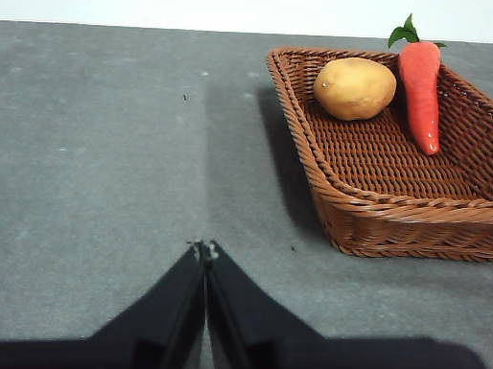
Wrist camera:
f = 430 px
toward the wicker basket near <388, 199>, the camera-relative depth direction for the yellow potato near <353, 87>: closer
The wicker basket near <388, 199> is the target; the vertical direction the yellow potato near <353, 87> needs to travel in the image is down.
